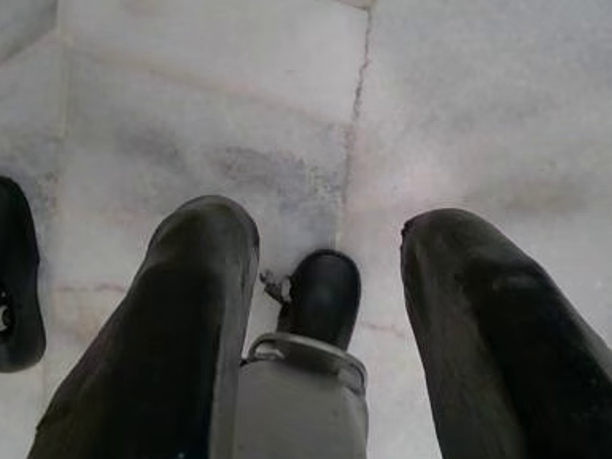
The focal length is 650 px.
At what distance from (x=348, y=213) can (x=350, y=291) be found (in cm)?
7.7

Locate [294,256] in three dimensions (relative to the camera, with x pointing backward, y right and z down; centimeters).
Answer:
(-64.0, -1.1, 2.6)

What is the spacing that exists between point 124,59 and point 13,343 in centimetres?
29.3

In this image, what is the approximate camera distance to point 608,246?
628 millimetres

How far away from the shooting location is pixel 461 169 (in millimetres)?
625

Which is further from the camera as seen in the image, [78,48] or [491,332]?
[78,48]

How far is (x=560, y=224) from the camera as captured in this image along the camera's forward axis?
62.7 cm

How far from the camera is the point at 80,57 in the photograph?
63.1cm

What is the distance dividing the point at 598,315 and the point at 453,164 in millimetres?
204

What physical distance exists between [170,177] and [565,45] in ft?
1.33

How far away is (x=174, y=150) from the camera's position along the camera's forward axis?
63.6 cm

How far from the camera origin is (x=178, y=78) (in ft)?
2.06

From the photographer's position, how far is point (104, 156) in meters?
0.64

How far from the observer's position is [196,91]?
0.63 m

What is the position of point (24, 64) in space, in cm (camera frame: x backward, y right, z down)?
(-63.5, -28.4, -16.7)

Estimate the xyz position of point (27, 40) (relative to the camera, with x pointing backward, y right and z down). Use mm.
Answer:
(-632, -280, -190)

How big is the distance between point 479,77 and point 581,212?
165mm

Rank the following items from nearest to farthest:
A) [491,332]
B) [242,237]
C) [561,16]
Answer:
[491,332]
[242,237]
[561,16]

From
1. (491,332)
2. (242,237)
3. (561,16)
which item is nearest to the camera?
(491,332)

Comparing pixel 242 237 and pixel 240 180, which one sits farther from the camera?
pixel 240 180

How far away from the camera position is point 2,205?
0.62 meters

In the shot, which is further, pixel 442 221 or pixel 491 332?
pixel 442 221

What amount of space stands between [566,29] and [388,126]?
195 mm
